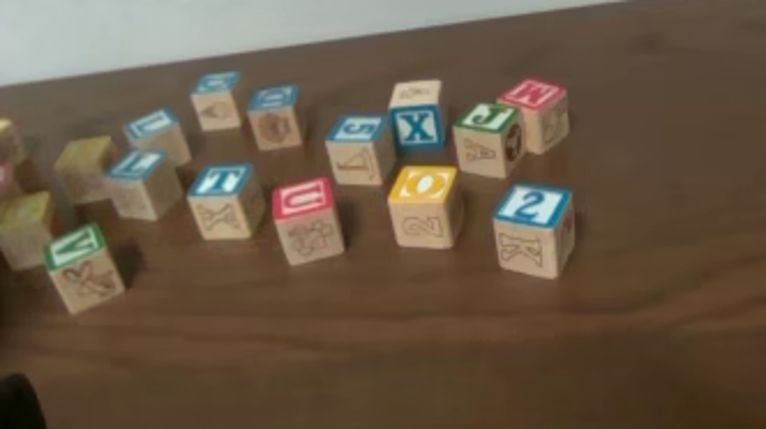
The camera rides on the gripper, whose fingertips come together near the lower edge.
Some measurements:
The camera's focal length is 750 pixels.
Is the yellow-faced cube seen at (86, 160) still farther away than 500 millimetres along the line the tool tip is pointing? Format: JSON
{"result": false}
Which way is the yellow-faced cube seen at (86, 160) from the fingertips, left or right, and how far, in mm? No need to be exact. Format: JSON Positive means right.
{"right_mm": -197}
